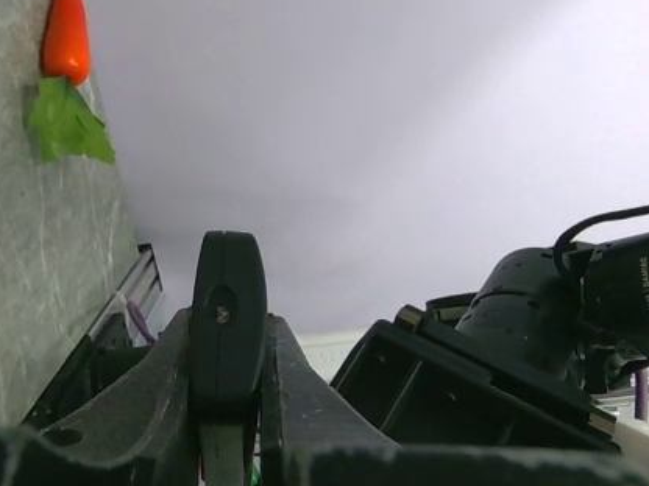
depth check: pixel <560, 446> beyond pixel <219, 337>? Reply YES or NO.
YES

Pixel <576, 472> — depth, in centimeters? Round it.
4 cm

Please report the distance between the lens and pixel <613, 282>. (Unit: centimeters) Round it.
28 cm

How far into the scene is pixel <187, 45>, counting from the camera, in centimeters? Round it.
75 cm

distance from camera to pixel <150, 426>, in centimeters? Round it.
8 cm

